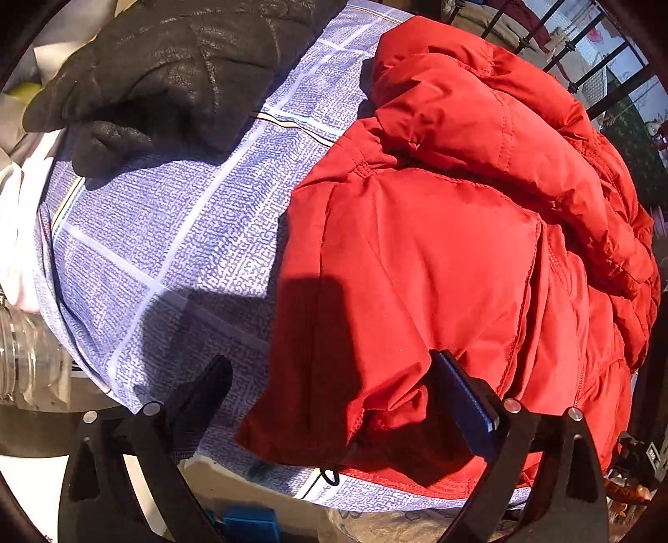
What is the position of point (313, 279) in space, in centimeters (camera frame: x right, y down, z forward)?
(-0.8, -0.1, 9.5)

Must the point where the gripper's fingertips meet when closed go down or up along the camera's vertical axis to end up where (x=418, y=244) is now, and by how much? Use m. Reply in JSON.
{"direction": "up", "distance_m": 0.050}

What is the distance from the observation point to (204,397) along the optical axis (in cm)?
7.7

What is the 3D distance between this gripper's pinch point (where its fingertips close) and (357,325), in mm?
50

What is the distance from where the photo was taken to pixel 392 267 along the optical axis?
3.96 inches

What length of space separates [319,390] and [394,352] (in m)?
0.03

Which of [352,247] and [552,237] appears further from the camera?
[552,237]

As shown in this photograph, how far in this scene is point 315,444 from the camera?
0.08m

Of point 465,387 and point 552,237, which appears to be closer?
point 465,387

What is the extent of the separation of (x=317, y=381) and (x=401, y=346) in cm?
3.1

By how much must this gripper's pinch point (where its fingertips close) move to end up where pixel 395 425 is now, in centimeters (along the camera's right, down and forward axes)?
(2.5, 2.3, -4.1)

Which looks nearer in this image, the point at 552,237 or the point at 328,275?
the point at 328,275

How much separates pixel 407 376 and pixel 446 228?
0.207ft

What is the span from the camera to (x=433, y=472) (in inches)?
3.21

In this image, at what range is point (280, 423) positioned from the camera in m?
0.08

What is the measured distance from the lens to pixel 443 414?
8.9cm

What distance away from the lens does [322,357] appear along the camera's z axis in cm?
8.6

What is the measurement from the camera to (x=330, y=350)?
0.09 metres

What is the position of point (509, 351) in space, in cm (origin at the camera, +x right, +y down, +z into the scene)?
(8.4, 3.3, 9.9)

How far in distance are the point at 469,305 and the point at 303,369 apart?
0.07m

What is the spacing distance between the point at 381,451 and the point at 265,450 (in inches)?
1.87

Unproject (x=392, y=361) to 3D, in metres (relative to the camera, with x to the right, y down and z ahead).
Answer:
(0.019, 0.027, 0.081)

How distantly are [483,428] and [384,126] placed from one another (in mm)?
141

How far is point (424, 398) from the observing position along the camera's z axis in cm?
9.2
